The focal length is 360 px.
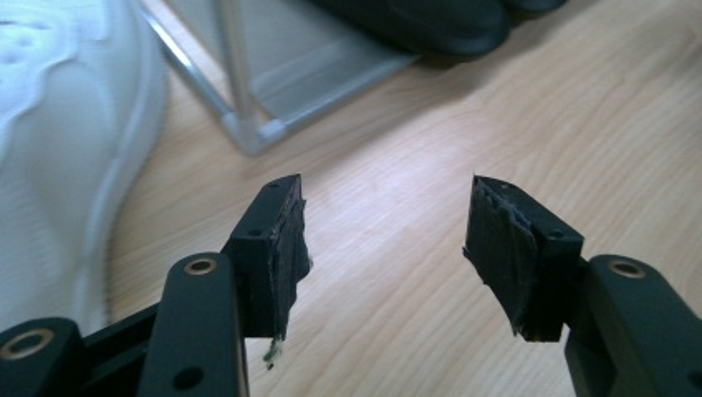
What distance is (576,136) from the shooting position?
26.3 centimetres

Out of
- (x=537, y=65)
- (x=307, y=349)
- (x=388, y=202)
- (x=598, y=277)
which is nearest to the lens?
(x=598, y=277)

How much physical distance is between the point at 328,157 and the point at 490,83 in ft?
0.479

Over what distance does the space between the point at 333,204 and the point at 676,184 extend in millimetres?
251

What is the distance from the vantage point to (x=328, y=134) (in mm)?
228

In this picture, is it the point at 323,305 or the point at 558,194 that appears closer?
the point at 323,305

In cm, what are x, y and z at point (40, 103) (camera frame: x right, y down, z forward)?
(-11.4, -3.5, 13.1)

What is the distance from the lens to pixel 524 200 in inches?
3.41

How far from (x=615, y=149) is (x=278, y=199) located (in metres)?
0.278

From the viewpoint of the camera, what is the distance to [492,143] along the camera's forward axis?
0.811 feet

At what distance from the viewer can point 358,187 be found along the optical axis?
0.214 meters

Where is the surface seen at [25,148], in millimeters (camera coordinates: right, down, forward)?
(-113, -18, 124)

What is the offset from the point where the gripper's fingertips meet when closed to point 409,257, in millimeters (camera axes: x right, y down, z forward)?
(23, 31, 88)

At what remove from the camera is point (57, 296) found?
0.130 meters

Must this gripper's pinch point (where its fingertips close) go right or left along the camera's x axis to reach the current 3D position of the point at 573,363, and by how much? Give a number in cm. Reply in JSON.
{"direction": "right", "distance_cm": 3.4}

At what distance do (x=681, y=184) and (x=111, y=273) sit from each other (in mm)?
368

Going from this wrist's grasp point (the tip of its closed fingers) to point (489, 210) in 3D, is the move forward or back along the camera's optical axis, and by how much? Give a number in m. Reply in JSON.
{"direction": "back", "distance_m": 0.019}

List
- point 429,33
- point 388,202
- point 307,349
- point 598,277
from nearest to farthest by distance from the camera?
point 598,277 < point 307,349 < point 388,202 < point 429,33

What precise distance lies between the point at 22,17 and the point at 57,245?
0.298 ft

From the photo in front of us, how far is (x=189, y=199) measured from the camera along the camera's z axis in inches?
7.63

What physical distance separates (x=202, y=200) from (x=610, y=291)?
0.601 ft

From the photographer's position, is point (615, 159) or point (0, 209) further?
point (615, 159)

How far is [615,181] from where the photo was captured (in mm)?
250

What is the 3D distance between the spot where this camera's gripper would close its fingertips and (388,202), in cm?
10.2

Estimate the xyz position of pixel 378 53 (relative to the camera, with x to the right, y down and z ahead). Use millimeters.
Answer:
(19, -104, 257)

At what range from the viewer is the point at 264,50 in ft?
0.801

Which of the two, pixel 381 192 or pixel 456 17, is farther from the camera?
pixel 456 17
